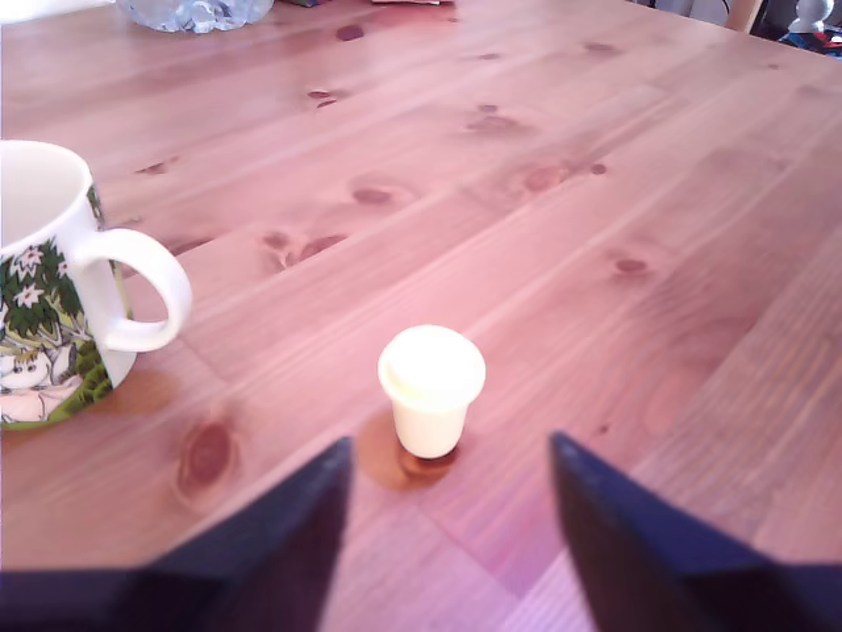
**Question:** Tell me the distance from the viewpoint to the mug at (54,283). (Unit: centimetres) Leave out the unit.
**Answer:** 19.2

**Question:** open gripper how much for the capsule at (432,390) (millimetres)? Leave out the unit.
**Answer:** 34

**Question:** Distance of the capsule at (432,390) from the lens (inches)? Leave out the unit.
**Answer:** 7.6

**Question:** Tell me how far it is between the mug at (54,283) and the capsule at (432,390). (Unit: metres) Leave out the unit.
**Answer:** 0.126

